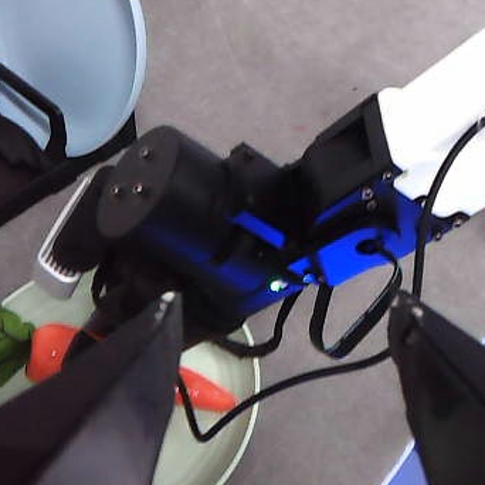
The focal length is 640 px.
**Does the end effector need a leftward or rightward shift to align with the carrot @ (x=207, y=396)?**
For the carrot @ (x=207, y=396), it's left.

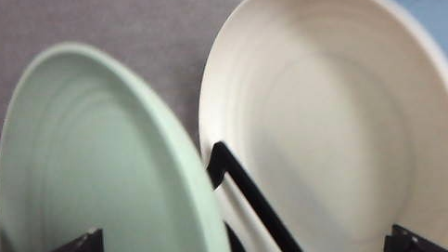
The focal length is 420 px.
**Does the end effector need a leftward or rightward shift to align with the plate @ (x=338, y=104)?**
For the plate @ (x=338, y=104), it's right.

